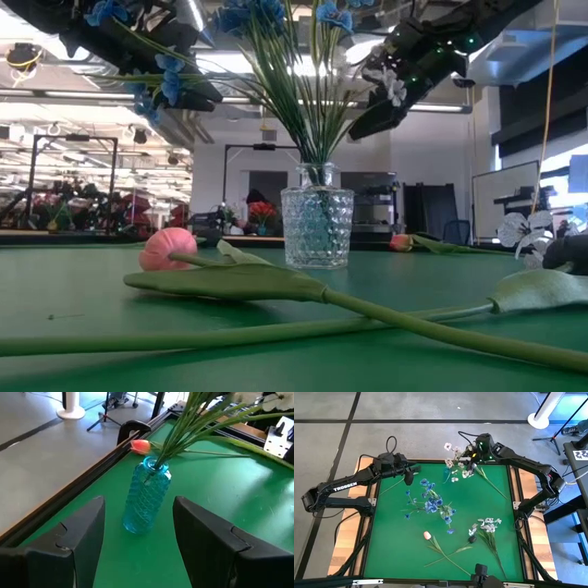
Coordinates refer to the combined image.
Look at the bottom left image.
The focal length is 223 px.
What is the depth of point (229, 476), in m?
0.526
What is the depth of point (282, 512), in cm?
45.8
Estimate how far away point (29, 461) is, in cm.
170.0
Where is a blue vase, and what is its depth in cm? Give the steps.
Pixel: (147, 495)
Endpoints: (129, 489), (162, 501)
Size in pixels = √((162 − 129)² + (501 − 489)²) = 35 px
Physical size ≈ 5.2 cm
Distance from the camera = focal length × physical size ÷ size in pixels = 223 × 5.2 ÷ 35 = 33.1 cm
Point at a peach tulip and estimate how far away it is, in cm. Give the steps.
Pixel: (138, 447)
Endpoints: (130, 447), (150, 447)
Size in pixels = 150 − 130 = 20 px
Physical size ≈ 4.7 cm
Distance from the camera = focal length × physical size ÷ size in pixels = 223 × 4.7 ÷ 20 = 52.4 cm
